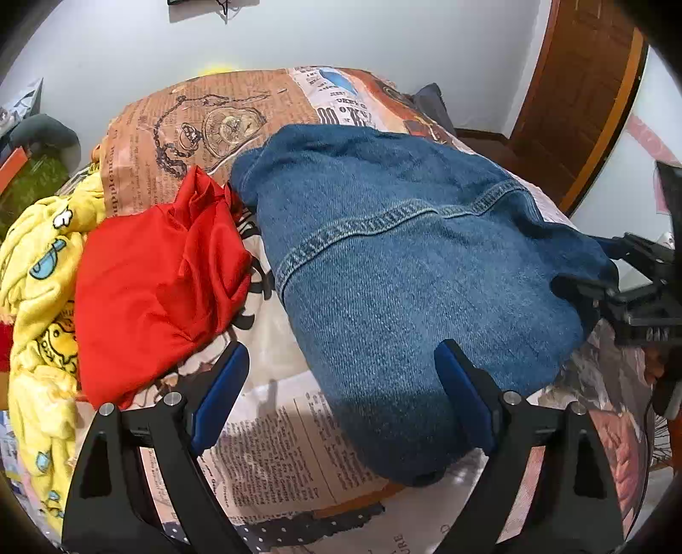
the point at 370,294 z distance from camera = 123 millimetres.
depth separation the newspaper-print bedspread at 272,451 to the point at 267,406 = 21 millimetres.
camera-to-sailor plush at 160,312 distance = Sailor plush not found.
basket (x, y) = Not in view.
